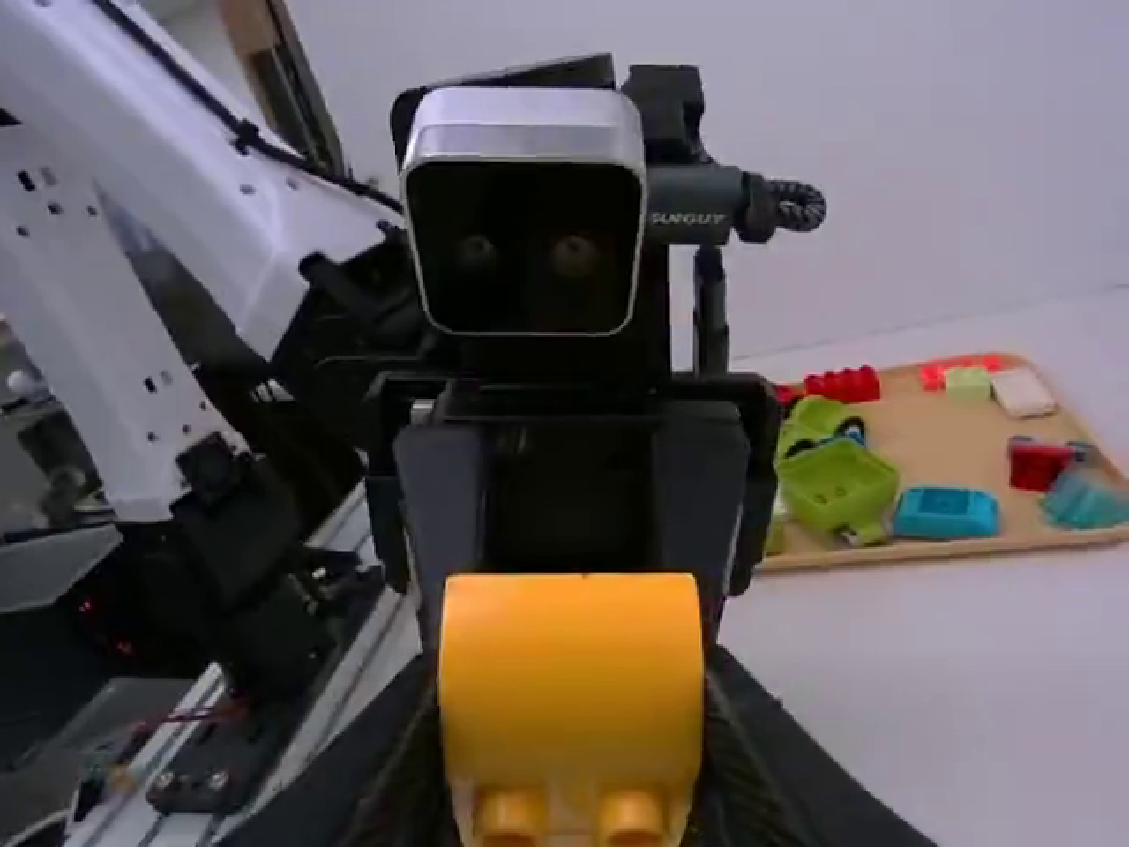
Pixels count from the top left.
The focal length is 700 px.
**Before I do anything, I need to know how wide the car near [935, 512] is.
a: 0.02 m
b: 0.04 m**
b

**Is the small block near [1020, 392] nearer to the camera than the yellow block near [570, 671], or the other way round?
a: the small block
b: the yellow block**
b

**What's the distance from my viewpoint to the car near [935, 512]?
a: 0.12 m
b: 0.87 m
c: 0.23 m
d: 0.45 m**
d

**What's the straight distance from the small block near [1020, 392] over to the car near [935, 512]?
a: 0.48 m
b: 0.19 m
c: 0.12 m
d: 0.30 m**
b

